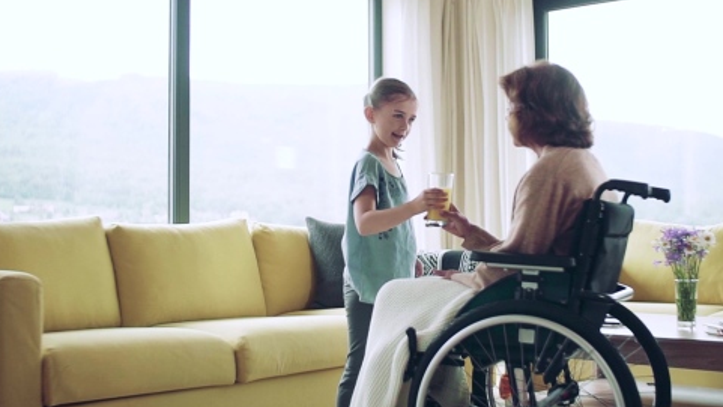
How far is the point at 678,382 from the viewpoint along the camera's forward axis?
3.93 meters

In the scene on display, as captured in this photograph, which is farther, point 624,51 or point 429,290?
point 624,51

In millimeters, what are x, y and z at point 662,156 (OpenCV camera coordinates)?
(1500, -233, 5059)

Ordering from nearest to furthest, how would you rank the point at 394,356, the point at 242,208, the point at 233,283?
the point at 394,356 → the point at 233,283 → the point at 242,208

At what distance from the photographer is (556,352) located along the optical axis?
2.13m

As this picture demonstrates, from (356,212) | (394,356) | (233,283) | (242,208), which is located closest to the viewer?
(394,356)

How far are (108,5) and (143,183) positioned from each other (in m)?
0.76

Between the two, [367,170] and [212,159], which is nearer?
[367,170]

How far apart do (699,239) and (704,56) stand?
194 cm

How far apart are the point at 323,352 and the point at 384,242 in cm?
93

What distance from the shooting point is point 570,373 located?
2.30m

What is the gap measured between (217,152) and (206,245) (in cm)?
85

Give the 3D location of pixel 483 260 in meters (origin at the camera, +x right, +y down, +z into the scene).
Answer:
(0.26, 0.12, 2.20)

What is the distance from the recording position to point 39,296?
9.14 feet

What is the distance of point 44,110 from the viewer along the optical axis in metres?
4.09

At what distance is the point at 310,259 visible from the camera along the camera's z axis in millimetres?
4336

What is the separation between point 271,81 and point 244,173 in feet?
1.62

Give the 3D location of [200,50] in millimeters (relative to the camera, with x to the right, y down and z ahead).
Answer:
(-727, -694, 4651)

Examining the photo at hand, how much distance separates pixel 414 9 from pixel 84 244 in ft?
8.11

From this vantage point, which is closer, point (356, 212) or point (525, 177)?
point (525, 177)

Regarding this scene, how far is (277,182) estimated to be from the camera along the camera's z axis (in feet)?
16.3

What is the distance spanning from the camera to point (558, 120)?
91.5 inches

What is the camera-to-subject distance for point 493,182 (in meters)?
5.39
